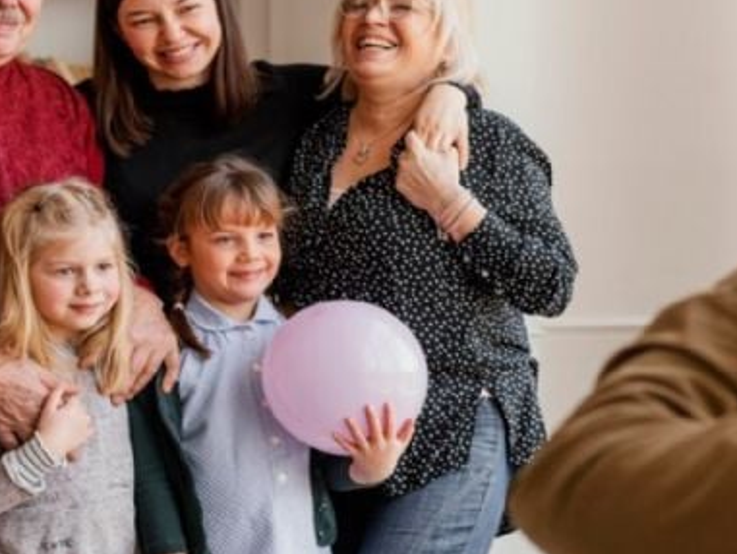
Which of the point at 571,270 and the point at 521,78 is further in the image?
the point at 521,78

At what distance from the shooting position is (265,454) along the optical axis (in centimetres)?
294

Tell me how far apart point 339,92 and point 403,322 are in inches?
16.0

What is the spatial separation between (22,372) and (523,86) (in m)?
2.11

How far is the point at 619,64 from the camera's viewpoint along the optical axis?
5087 mm

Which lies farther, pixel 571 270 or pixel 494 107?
pixel 494 107

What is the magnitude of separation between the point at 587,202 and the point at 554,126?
0.69 feet

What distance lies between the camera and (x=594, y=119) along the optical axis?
16.7 ft

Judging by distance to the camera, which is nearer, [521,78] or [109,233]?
[109,233]

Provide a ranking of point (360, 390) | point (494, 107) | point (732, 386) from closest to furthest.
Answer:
point (732, 386), point (360, 390), point (494, 107)

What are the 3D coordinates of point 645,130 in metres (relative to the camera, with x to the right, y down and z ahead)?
(0.70, -0.37, 5.11)

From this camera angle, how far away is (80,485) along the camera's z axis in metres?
2.83

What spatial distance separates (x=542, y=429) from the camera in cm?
314

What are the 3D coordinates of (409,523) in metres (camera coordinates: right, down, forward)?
(0.06, 0.36, 2.97)

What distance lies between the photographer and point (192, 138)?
3038 mm

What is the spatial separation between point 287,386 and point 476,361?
34 centimetres

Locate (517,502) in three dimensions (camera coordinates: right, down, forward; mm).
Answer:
(86, 130, 1161)

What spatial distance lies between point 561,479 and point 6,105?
1.90m

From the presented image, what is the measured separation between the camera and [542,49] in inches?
199

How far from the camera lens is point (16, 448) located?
9.08 feet

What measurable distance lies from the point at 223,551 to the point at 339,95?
0.73 m

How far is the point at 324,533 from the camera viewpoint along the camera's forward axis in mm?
2964

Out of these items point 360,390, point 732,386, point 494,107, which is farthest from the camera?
point 494,107
